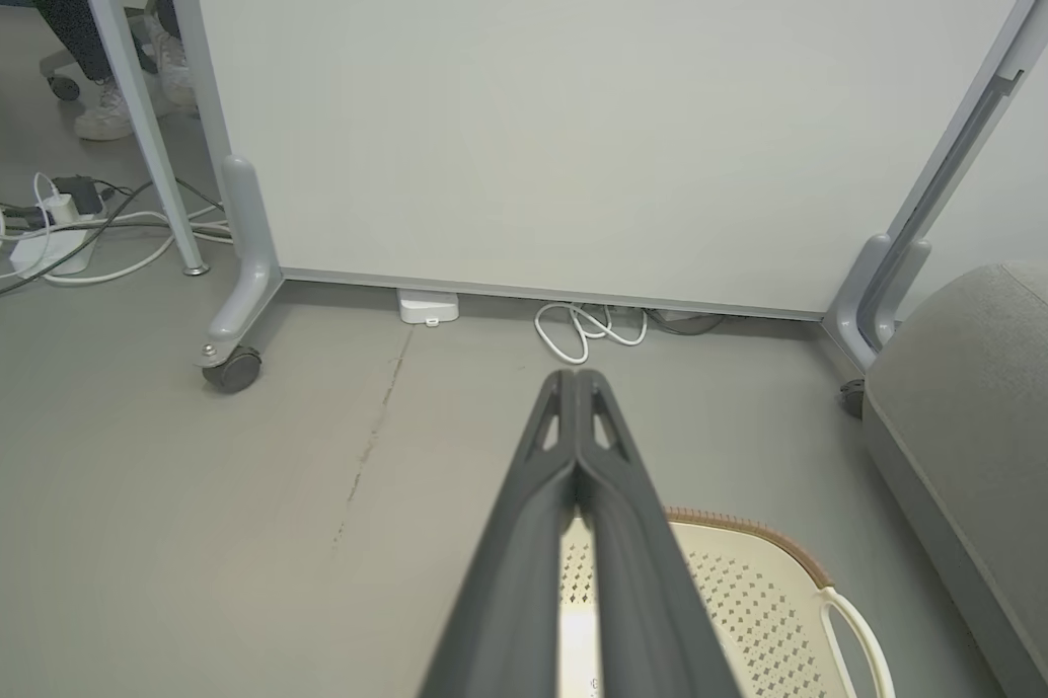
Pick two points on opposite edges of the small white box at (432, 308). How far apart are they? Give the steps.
Real size: about 9.2 cm
Endpoints: (399, 306), (458, 311)
Apparent size = sqrt((458 - 399)^2 + (311 - 306)^2) = 59 px
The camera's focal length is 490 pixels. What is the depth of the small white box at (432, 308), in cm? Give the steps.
Depth = focal length * real size / apparent size = 490 * 9.2 / 59 = 76.4 cm
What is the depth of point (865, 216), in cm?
76.3
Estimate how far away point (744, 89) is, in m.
0.63
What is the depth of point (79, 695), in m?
0.38
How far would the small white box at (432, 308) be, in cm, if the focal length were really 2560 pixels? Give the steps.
Depth = focal length * real size / apparent size = 2560 * 9.2 / 59 = 399.2 cm
